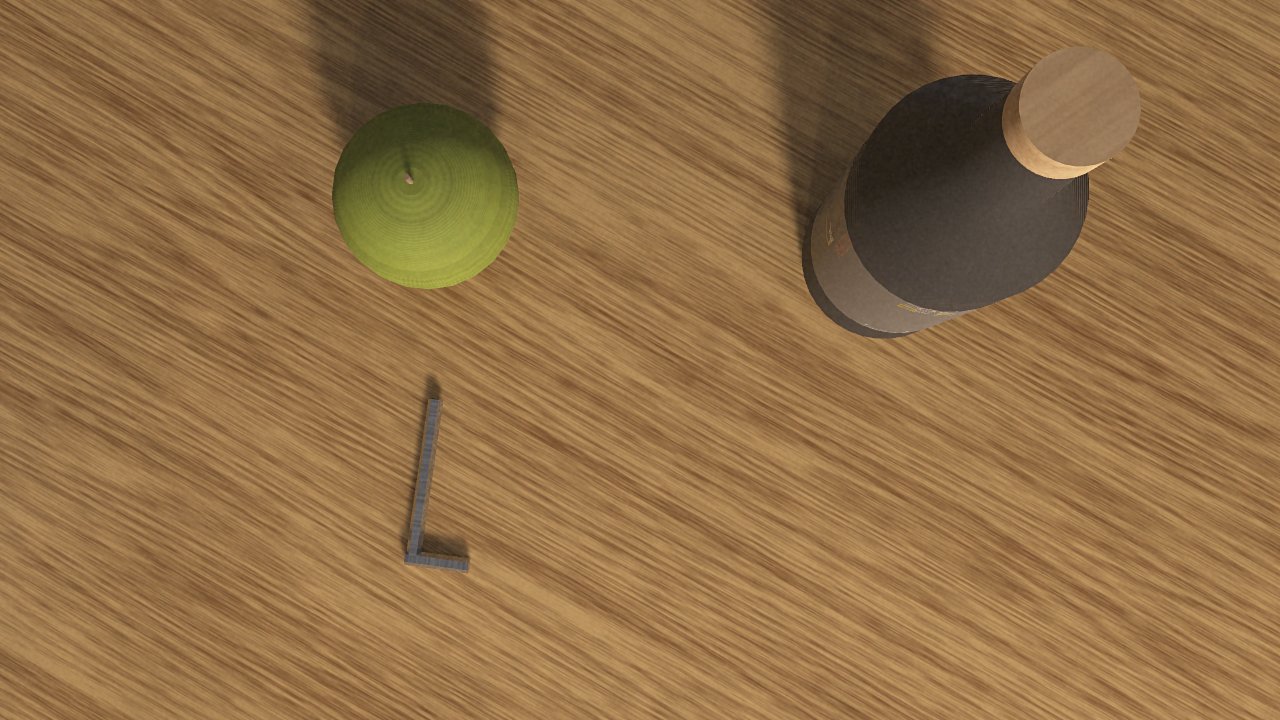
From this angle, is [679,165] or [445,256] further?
[679,165]

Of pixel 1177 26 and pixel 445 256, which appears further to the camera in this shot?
pixel 1177 26

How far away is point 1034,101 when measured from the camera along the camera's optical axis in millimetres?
339

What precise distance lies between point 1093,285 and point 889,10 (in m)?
0.16

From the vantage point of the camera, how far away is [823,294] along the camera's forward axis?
1.986ft

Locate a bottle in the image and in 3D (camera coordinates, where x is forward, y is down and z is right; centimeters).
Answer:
[967, 193], at (40.5, -4.9, 9.7)

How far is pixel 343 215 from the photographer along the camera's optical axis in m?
0.58

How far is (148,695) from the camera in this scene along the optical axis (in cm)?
63.5

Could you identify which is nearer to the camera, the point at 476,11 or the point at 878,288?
the point at 878,288

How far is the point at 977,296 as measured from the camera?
449 mm

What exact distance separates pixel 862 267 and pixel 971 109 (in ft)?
0.31

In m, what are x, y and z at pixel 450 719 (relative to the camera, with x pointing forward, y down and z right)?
(0.632, 0.166, -0.087)

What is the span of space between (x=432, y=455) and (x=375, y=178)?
0.14 m

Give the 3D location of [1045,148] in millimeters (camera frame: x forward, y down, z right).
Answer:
(339, -52, 100)

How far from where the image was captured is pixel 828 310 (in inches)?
24.52

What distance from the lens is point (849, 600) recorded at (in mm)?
632

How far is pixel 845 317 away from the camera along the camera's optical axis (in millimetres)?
605

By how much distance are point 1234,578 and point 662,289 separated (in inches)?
11.59
